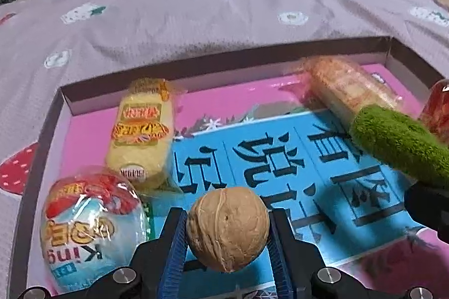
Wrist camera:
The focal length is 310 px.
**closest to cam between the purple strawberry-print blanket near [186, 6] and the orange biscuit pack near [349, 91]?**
the orange biscuit pack

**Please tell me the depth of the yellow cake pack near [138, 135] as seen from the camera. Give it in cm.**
18.0 centimetres

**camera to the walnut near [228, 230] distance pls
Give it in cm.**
10.5 centimetres

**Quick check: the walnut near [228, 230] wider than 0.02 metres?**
yes

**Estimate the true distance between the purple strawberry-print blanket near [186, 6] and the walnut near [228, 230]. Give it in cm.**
34.5 centimetres

